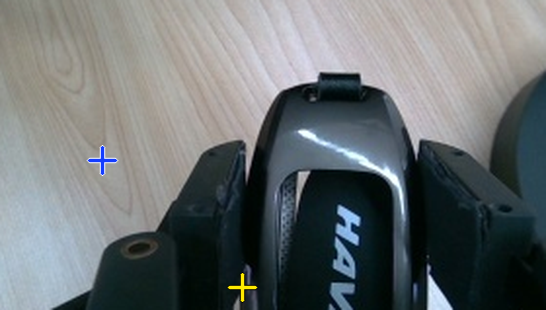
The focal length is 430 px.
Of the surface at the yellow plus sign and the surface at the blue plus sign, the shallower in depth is the surface at the yellow plus sign.
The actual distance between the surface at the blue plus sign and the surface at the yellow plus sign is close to 17.2 centimeters.
